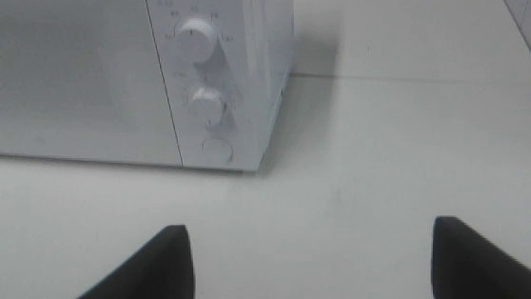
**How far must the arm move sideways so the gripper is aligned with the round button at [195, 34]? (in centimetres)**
Just about 9.4 centimetres left.

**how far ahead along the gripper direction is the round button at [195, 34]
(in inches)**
Around 13.5 inches forward.

